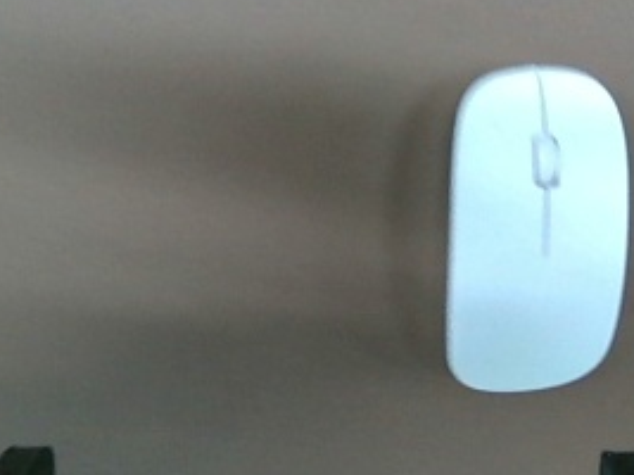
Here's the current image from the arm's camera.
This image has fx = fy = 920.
What's the z-distance of the spot at pixel (430, 283) from the camera? Reply in plain English. Its depth is about 325 mm.
What's the z-distance of the spot at pixel (549, 81) from the camera? Reply in plain English. Its depth is about 291 mm.
What's the z-distance of the spot at pixel (328, 195) from the camera? Reply in plain English. Its depth is about 309 mm.
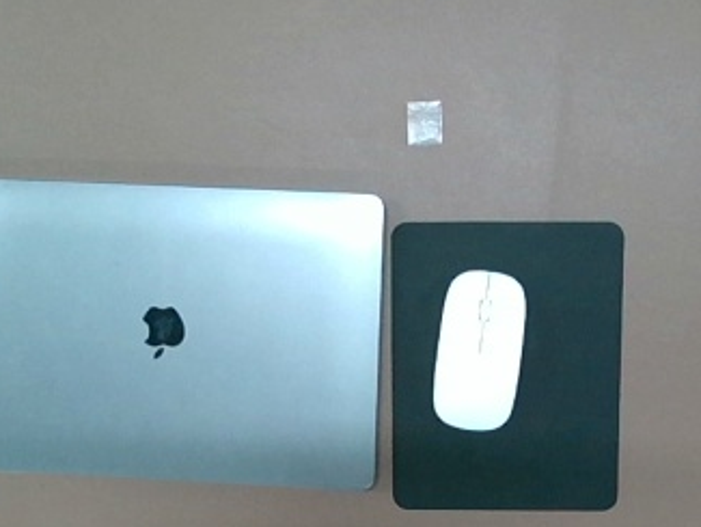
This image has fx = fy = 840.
What's the z-distance of the spot at pixel (352, 176) from the camera? Reply in plain English. Its depth is about 602 mm.
What's the z-distance of the spot at pixel (650, 78) from the camera? Reply in plain English. Its depth is about 575 mm.
What's the z-distance of the spot at pixel (430, 223) from the camera? Reply in plain English. Its depth is about 595 mm.
